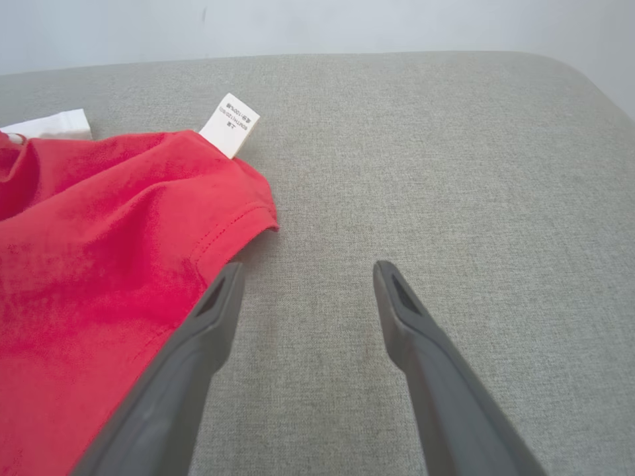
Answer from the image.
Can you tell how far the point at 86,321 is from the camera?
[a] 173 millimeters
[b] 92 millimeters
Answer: a
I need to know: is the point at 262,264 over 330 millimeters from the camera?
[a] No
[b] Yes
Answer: a
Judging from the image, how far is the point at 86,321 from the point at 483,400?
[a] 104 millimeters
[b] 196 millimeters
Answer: b
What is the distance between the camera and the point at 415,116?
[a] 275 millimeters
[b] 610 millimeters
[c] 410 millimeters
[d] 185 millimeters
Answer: a
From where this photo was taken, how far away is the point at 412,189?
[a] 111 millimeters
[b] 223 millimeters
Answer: b
